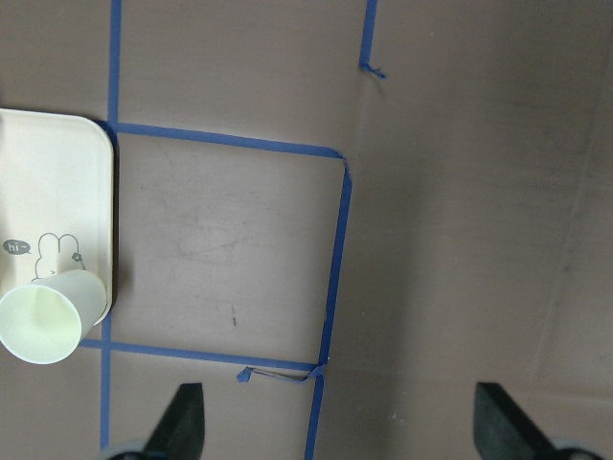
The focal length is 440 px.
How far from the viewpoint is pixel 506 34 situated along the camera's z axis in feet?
1.398

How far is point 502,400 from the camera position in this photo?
0.130m

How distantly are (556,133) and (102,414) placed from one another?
577 mm

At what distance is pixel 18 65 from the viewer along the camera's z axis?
0.429 meters

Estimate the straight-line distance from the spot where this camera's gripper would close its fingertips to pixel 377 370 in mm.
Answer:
357

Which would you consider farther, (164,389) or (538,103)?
(164,389)

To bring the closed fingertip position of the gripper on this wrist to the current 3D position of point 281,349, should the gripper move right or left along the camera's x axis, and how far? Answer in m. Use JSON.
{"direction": "left", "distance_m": 0.043}

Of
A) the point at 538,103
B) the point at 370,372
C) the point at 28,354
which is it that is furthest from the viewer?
the point at 370,372

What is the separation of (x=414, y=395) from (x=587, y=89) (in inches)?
14.46

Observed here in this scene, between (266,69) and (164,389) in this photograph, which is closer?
(266,69)

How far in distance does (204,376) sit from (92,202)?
0.730 feet

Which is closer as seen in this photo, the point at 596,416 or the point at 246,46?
the point at 246,46

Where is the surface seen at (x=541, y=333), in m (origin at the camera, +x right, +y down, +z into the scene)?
(0.257, 0.112, 0.489)

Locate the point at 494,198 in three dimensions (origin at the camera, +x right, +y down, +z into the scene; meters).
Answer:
(0.192, -0.034, 0.458)

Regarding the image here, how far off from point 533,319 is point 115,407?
0.478 meters

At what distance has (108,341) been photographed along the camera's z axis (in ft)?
1.606

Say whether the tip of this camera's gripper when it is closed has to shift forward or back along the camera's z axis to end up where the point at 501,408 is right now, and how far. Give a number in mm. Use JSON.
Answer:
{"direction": "back", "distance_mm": 34}

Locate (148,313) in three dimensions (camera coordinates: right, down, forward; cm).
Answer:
(-17.4, 8.9, 48.3)

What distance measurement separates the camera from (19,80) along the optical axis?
43.1 centimetres

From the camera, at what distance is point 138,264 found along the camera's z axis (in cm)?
47.1

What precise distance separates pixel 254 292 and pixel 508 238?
275 mm

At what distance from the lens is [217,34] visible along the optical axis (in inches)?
16.71

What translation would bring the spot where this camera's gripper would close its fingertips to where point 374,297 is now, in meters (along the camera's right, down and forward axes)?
(0.059, 0.013, 0.319)

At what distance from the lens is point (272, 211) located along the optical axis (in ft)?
1.508

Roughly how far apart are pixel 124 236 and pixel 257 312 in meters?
0.161

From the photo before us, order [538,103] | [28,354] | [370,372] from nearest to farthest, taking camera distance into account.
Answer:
[28,354] < [538,103] < [370,372]

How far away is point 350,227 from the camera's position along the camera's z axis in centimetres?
46.4
